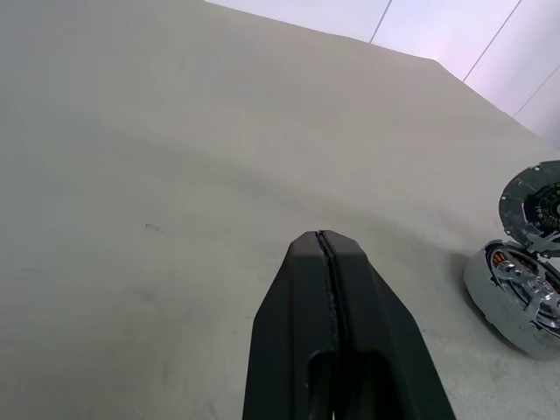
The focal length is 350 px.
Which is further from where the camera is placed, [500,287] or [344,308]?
[500,287]

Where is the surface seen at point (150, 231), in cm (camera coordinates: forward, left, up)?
(21.8, 8.6, -1.2)

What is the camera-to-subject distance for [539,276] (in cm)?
25.2

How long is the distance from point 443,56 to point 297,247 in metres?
0.988

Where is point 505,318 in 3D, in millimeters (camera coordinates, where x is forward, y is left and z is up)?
(239, -153, -74)

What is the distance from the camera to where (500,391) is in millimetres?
219

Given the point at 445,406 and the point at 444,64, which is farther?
the point at 444,64

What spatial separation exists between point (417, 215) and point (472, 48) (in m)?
0.793

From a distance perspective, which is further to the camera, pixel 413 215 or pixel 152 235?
pixel 413 215

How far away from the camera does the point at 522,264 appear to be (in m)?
0.259

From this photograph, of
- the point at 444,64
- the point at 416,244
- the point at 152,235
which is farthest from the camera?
the point at 444,64

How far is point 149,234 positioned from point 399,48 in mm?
834

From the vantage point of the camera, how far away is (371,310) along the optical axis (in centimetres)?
6.4

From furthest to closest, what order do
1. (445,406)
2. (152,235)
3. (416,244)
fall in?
(416,244) → (152,235) → (445,406)

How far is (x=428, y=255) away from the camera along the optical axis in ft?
0.966

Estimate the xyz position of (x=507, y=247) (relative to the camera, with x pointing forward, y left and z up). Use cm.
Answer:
(27.0, -17.4, -2.8)

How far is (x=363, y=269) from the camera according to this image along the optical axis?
72 mm

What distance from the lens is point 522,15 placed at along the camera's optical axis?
866 mm

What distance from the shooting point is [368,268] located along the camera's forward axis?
2.83 inches

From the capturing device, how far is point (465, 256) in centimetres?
30.9

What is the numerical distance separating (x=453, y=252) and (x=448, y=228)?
32mm

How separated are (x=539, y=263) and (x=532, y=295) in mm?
41

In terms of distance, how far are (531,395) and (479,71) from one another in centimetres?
95.6
